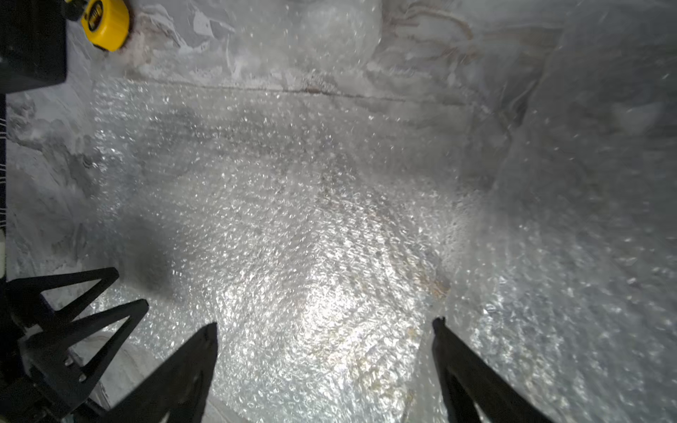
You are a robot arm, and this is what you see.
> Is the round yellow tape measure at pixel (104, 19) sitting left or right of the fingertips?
left
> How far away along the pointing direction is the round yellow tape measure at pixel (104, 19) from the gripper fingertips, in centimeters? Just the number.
26.5
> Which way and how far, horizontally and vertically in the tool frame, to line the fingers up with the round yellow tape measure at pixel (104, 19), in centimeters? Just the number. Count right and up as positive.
-25.8, 14.7
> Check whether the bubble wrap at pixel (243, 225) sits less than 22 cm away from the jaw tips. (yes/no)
Yes
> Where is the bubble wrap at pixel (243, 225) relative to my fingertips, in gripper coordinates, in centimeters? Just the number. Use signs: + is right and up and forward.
-8.8, -3.3, 14.3
